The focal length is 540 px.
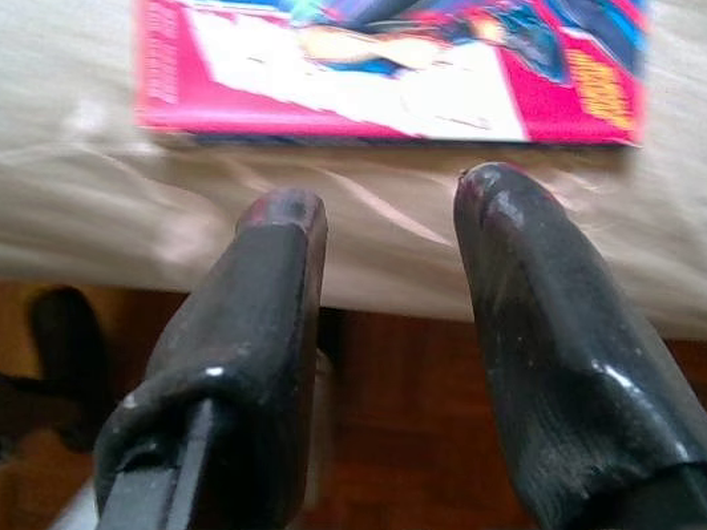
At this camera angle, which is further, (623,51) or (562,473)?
(623,51)

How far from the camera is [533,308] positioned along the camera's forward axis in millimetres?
63

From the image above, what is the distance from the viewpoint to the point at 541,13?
219mm

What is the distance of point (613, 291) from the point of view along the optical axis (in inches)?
2.44

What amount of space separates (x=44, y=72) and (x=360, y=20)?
132mm

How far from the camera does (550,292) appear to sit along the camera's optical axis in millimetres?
61

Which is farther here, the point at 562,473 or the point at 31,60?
the point at 31,60

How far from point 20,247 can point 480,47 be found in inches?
8.99

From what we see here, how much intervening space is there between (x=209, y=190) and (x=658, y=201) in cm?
20.3

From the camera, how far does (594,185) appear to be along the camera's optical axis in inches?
9.12

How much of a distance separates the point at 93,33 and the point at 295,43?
0.08 m

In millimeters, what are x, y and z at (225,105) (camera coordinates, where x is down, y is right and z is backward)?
(-66, -53, -222)

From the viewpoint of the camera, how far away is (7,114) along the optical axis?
0.741ft

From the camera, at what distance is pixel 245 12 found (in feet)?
0.72

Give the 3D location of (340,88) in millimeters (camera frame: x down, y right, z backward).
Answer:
(-74, -5, -221)

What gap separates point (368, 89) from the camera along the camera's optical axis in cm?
22.1

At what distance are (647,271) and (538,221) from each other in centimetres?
21.0

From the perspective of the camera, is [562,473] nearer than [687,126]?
Yes

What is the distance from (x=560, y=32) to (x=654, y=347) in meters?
0.20

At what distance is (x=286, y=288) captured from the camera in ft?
0.21

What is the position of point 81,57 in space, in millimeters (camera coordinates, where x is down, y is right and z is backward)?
(-85, -112, -221)
